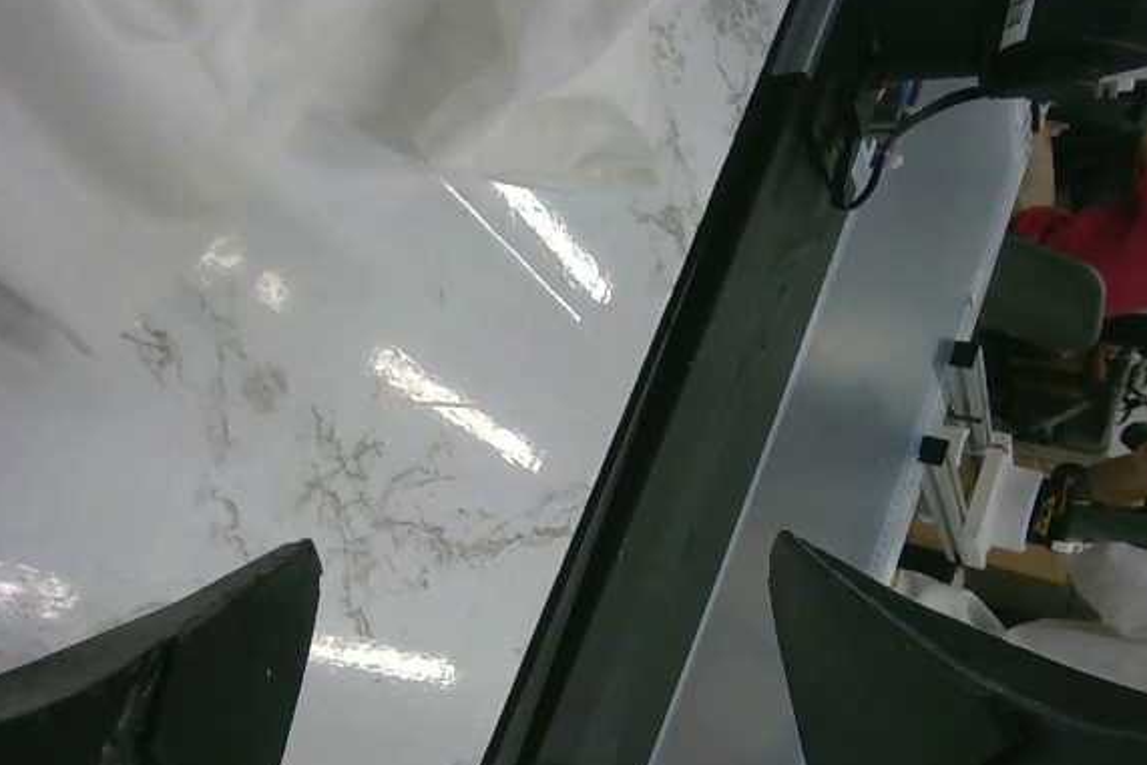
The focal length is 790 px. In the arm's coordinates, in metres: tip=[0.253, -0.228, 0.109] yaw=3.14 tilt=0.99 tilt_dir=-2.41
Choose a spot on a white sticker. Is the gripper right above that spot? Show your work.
White sticker: at (1021, 11)
Where the gripper would land: (266, 461)
Offset right in the image ≈ 0.375 m
Offset up in the image ≈ 0.163 m
Image right, in the arm's axes = (cos(yaw), sin(yaw)) = (cos(3.14), sin(3.14)) = (-1.000, 0.002)
Image up, in the arm's axes = (-sin(yaw), cos(yaw)) = (-0.002, -1.000)
Move = offset right · image right + offset up · image up = 0.375 · (-1.000, 0.002) + 0.163 · (-0.002, -1.000) = (-0.375, -0.162) m
Goal = tip + move = (0.253, -0.228) + (-0.375, -0.162) = (-0.122, -0.390) m
Distance to move = √((-0.375)² + (-0.162)²) = 0.408 m
Lined up (within 0.02 m)? 0.408 ≥ 0.02, so no
